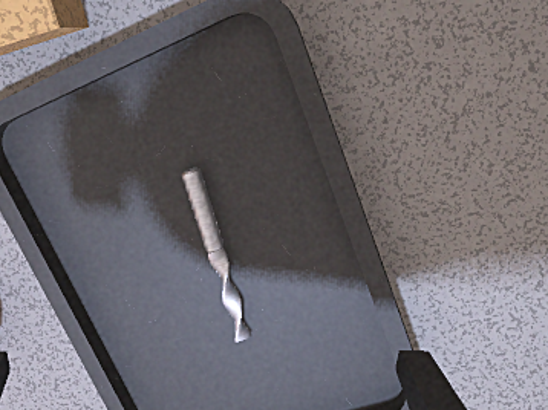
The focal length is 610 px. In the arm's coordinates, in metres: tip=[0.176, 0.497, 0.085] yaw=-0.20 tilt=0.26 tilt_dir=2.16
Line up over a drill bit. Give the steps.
Drill bit: at (215, 245)
Spot straight below the gripper: (238, 264)
Offset right in the picture ~ -0.007 m
Offset up in the picture ~ 0.009 m
Picture right, in the arm's axes = (cos(yaw), sin(yaw)) = (cos(-0.20), sin(-0.20)) = (0.980, -0.199)
Picture up, in the arm's axes = (-sin(yaw), cos(yaw)) = (0.199, 0.980)
Move = offset right * picture right + offset up * picture up = -0.007 * (0.980, -0.199) + 0.009 * (0.199, 0.980) = (-0.005, 0.010) m
Target = tip + move = (0.176, 0.497) + (-0.005, 0.010) = (0.171, 0.507) m
Distance to move = sqrt((-0.005)**2 + 0.010**2) = 0.011 m
Lined up before the move (within 0.02 m)? 0.011 < 0.02, so yes
